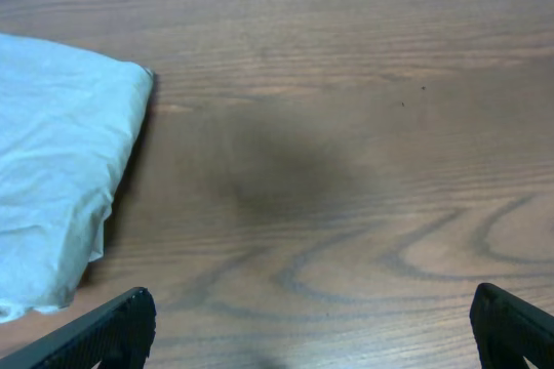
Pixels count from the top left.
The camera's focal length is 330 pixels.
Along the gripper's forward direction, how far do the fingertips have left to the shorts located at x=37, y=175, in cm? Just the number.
19.1

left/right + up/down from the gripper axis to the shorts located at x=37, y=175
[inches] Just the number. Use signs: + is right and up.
(-9.3, -1.9)

